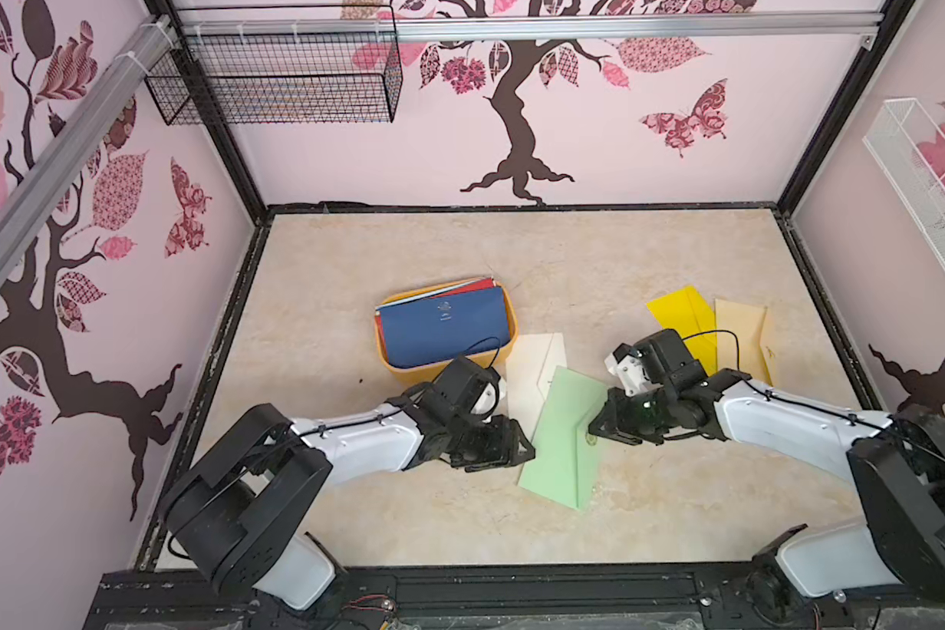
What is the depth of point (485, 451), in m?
0.779
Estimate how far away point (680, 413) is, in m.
0.684
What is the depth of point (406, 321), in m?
0.979
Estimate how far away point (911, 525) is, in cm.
43.4
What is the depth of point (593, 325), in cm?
104.0
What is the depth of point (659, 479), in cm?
86.5
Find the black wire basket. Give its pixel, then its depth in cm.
(191, 84), 100.0 cm
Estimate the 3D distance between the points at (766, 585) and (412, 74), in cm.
96.3
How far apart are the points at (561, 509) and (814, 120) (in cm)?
89.5
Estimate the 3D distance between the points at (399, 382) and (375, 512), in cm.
20.5
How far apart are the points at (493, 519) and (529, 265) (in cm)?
49.4
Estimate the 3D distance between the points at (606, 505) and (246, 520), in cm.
56.3
